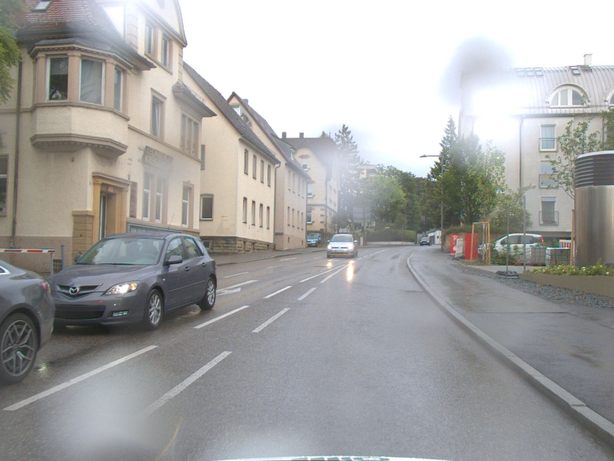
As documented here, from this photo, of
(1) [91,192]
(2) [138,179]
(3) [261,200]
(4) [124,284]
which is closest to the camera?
(4) [124,284]

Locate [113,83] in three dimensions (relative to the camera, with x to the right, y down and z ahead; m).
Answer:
(-6.89, -4.97, 22.10)

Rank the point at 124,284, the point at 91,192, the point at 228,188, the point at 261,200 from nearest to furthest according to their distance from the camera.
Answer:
the point at 124,284
the point at 91,192
the point at 228,188
the point at 261,200

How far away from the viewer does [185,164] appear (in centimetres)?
3029

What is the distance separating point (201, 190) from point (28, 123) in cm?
1129

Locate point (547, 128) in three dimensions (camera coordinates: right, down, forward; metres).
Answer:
(19.20, -7.81, 49.49)

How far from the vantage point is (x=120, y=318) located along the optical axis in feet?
29.2

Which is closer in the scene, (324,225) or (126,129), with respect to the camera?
(126,129)

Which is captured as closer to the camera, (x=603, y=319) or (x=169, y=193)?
(x=603, y=319)

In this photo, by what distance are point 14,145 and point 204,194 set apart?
17708 mm

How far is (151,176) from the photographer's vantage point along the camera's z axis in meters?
27.1

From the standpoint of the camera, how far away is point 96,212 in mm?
21979

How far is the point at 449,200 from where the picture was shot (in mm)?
50731

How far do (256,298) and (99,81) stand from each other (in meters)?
12.3

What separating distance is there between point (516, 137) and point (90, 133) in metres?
38.2

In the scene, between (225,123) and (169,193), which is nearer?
(169,193)

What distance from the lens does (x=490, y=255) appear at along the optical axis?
29.9 metres

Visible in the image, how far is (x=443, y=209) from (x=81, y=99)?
44615mm

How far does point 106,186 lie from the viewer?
22.8m

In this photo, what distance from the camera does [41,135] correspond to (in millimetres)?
21437

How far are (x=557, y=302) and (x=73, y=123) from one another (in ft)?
53.7

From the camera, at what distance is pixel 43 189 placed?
21952 mm

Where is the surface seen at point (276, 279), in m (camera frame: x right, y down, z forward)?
(-0.94, 1.45, 19.34)
